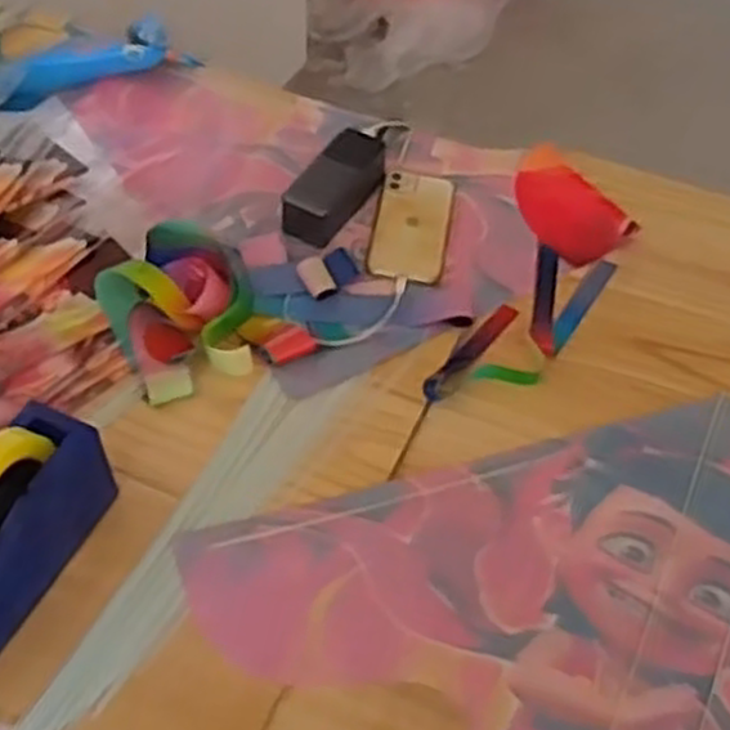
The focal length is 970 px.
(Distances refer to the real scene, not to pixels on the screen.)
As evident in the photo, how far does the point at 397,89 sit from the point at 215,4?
45.3 cm

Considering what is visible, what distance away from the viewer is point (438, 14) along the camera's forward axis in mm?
2082

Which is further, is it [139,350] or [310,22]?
[310,22]

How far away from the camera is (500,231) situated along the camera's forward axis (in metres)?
1.05

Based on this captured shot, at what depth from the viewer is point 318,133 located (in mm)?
1136

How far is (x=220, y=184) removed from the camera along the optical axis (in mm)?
1072

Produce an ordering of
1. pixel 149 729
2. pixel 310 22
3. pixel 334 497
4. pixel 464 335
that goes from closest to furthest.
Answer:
pixel 149 729
pixel 334 497
pixel 464 335
pixel 310 22

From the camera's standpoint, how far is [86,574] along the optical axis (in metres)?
0.78

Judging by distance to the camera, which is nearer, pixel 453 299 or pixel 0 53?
pixel 453 299

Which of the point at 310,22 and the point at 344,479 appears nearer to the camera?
the point at 344,479

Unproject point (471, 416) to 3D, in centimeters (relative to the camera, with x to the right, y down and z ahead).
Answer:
(9.7, 4.9, 89.7)

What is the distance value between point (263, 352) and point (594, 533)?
33.7cm

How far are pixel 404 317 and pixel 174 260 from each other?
23.0cm

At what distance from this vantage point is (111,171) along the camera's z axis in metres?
1.03

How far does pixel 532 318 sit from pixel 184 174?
0.41m

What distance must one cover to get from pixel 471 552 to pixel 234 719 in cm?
24.4

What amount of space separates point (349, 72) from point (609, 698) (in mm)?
1530

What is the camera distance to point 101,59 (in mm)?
1105

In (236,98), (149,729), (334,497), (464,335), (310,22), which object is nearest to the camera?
(149,729)

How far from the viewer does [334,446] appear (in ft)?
2.86

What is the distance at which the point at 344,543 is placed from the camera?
2.658ft

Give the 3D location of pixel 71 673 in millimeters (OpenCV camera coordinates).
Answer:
(-224, 236, 712)

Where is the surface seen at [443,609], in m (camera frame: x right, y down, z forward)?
(0.064, 0.199, 0.780)
